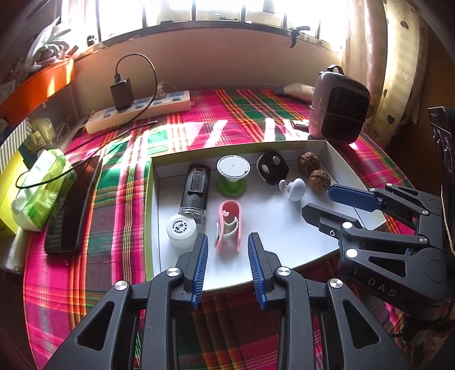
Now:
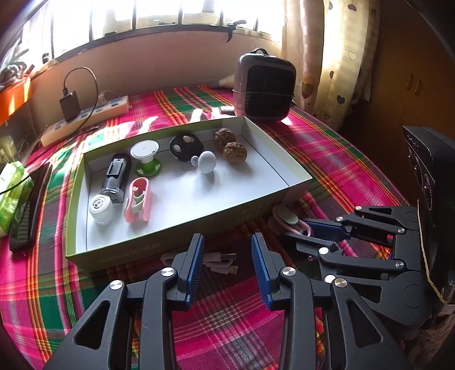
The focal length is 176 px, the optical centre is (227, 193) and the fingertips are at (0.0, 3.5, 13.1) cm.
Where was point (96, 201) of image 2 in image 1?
[177, 223]
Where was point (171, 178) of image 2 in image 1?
[257, 202]
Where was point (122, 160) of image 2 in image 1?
[203, 173]
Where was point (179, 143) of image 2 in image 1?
[267, 163]
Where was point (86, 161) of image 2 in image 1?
[155, 167]
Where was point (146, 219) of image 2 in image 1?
[238, 249]
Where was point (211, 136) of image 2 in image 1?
[294, 157]
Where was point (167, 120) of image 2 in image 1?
[239, 127]
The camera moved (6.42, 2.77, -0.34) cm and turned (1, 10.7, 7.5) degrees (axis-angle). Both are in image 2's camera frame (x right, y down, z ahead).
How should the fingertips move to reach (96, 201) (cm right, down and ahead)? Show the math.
In image 1: (177, 223)
Lens distortion: too large to triangulate
Depth by eye ~ 13.9 cm
Right of the camera ~ -13.0 cm
Down from the camera ~ 0.9 cm
From the fingertips = (right, down, depth) - fingertips = (-13.0, 0.9, 13.9) - (0.0, 3.5, 13.1) = (-13.0, -2.6, 0.8) cm
Between the fingers? no
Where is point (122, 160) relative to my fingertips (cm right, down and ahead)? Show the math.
In image 1: (203, 173)
Lens distortion: too large to triangulate
Depth by eye ~ 18.0 cm
Right of the camera ~ -12.5 cm
Down from the camera ~ -3.9 cm
From the fingertips = (right, down, depth) - fingertips = (-12.5, -3.9, 18.0) - (0.0, 3.5, 13.1) = (-12.5, -7.4, 4.9) cm
Between the fingers? no
